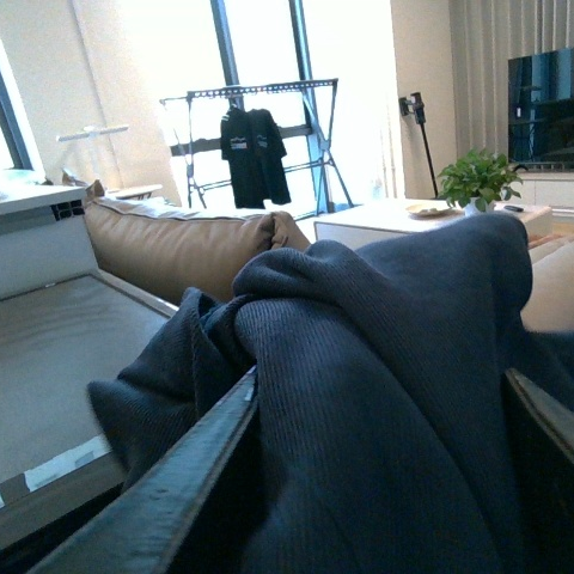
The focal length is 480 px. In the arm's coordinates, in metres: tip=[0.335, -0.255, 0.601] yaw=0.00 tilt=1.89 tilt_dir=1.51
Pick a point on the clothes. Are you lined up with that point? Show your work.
Clothes: at (382, 395)
Going straight down, the gripper lands at: (381, 380)
Offset right in the picture: about -0.001 m
Offset up in the picture: about -0.019 m
Picture right, in the arm's axes = (cos(yaw), sin(yaw)) = (cos(0.00), sin(0.00)) = (1.000, 0.000)
Picture up, in the arm's axes = (-sin(yaw), cos(yaw)) = (0.000, 1.000)
Move = offset right * picture right + offset up * picture up = -0.001 * (1.000, 0.000) + (-0.019) * (0.000, 1.000) = (-0.001, -0.019) m
New position = tip + move = (0.335, -0.255) + (-0.001, -0.019) = (0.334, -0.274) m
Length of the move = sqrt((-0.001)^2 + (-0.019)^2) = 0.019 m
Lined up (within 0.02 m)? 0.019 < 0.02, so yes
